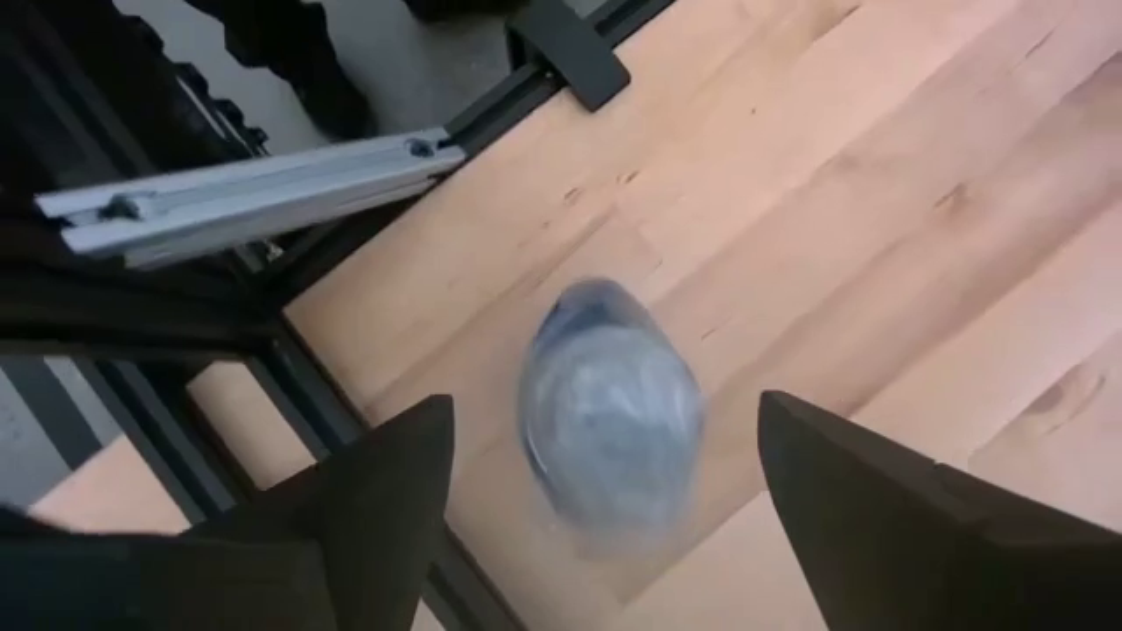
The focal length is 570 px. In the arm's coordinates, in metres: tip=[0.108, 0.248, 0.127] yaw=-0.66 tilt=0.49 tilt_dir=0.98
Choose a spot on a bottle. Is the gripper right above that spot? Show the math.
Bottle: pixel (610, 418)
Spot straight below the gripper: (598, 407)
Gap right in the image ≈ 0.004 m
Gap up in the image ≈ -0.003 m
Image right, in the arm's axes = (cos(yaw), sin(yaw)) = (cos(-0.66), sin(-0.66)) = (0.790, -0.613)
Image up, in the arm's axes = (-sin(yaw), cos(yaw)) = (0.613, 0.790)
Move = gap right × image right + gap up × image up = 0.004 × (0.790, -0.613) + (-0.003) × (0.613, 0.790) = (0.001, -0.005) m
Target = tip + move = (0.108, 0.248) + (0.001, -0.005) = (0.109, 0.243) m
Length of the move = √(0.001² + (-0.005)²) = 0.005 m
Lined up (within 0.02 m)? 0.005 < 0.02, so yes
